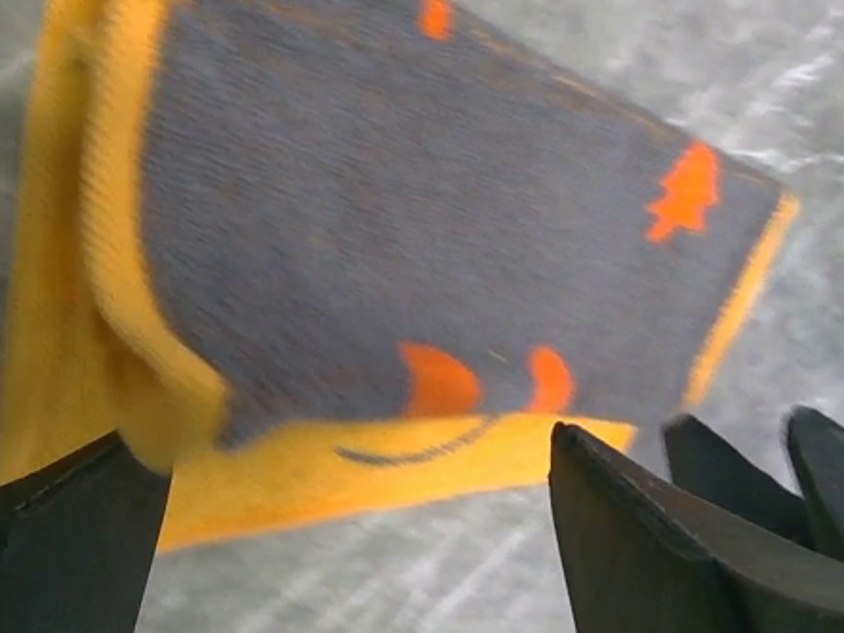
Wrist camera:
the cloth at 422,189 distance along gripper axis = 6.1 cm
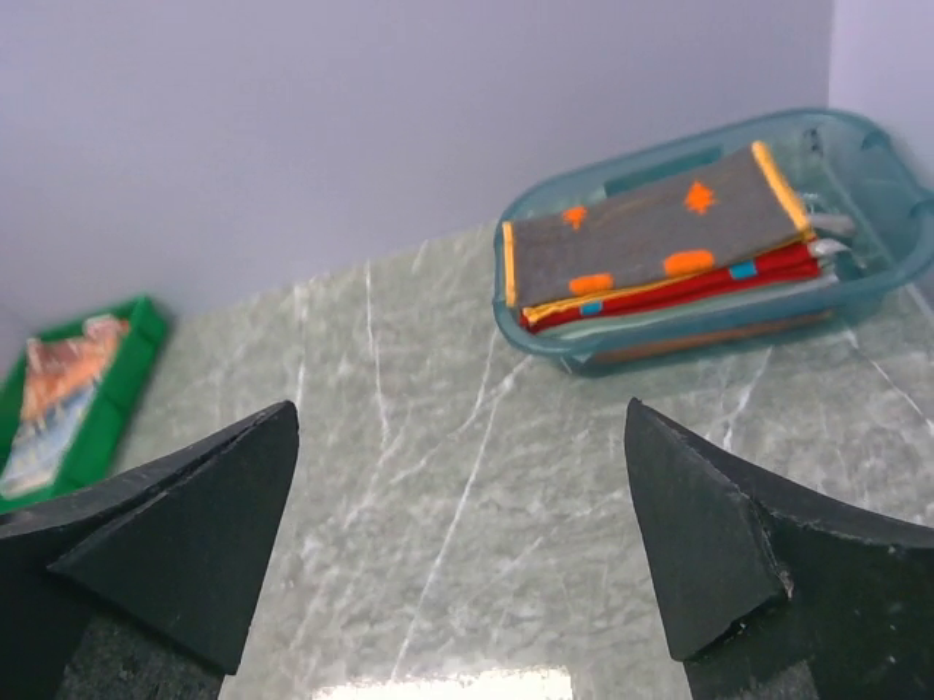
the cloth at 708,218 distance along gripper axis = 33.1 cm
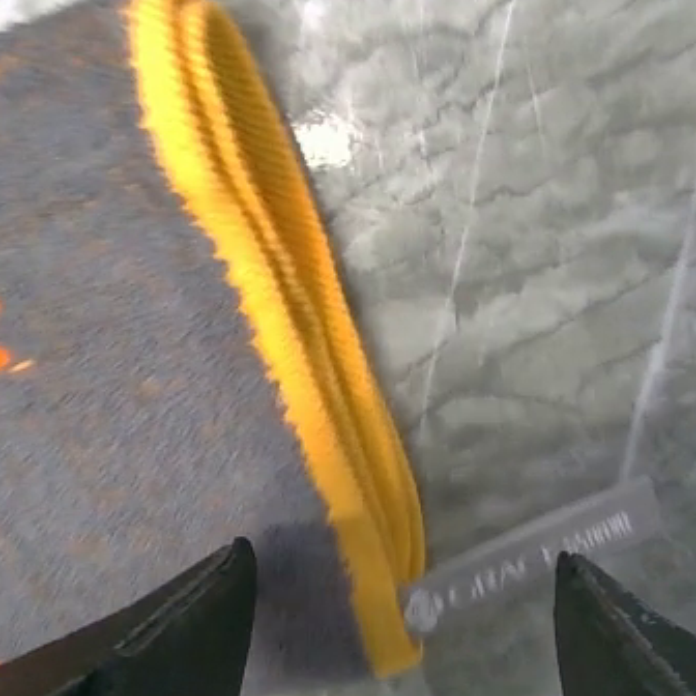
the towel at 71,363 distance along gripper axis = 3.0 cm
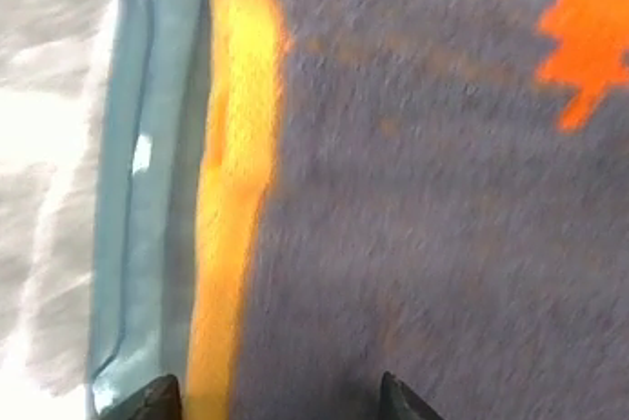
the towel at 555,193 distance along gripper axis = 3.8 cm
